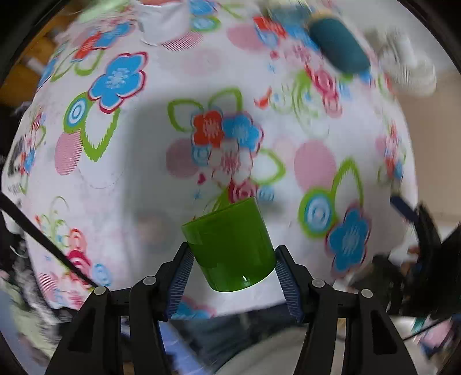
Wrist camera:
What gripper opening do I need for the green cup in centimetres? 4.4
